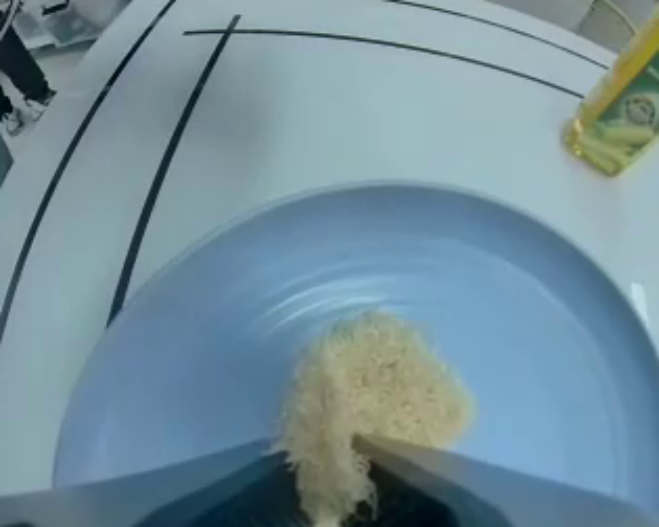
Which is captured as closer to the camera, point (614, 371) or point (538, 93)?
point (614, 371)

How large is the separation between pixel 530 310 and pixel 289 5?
28.5 centimetres

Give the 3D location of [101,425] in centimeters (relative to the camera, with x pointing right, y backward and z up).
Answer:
(-8.4, -9.2, -5.9)

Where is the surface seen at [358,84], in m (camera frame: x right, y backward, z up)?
(0.019, -0.188, 0.115)

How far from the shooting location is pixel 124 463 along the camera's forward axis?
95 millimetres

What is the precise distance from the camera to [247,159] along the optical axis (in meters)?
0.163

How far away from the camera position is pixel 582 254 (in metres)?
0.110

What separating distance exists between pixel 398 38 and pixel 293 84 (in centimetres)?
9.8

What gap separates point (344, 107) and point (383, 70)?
1.95 inches

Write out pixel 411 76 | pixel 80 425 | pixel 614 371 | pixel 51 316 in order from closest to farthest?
pixel 80 425 → pixel 614 371 → pixel 51 316 → pixel 411 76

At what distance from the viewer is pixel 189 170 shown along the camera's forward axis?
160 millimetres

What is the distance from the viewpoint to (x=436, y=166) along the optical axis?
0.547 ft

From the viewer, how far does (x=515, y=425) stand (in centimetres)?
11.5

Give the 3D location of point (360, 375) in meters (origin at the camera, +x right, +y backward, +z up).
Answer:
(0.012, -0.111, -0.041)

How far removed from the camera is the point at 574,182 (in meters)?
0.171

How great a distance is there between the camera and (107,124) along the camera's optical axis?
0.563 ft

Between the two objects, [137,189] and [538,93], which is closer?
[137,189]

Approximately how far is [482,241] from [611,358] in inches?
3.15

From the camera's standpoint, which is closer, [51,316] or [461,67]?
[51,316]

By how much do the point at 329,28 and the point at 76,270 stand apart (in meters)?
0.237

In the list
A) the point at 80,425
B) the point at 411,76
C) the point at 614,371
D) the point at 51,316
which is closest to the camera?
the point at 80,425

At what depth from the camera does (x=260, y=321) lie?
121mm

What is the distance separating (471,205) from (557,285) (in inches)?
2.11
